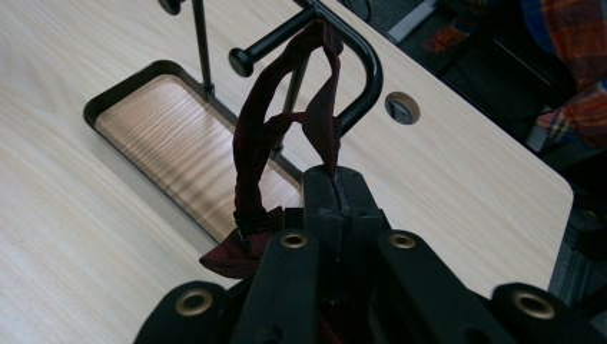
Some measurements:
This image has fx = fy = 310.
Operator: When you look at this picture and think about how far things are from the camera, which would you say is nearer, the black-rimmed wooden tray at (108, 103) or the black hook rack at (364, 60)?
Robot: the black hook rack
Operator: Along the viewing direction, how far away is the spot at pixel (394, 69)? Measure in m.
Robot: 0.419 meters
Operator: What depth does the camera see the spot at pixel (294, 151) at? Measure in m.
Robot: 0.334 meters
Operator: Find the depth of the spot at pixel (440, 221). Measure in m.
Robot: 0.344 meters
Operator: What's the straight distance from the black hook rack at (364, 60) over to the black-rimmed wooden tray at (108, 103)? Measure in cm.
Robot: 26.3 centimeters
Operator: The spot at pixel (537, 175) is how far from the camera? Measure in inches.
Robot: 16.0 inches
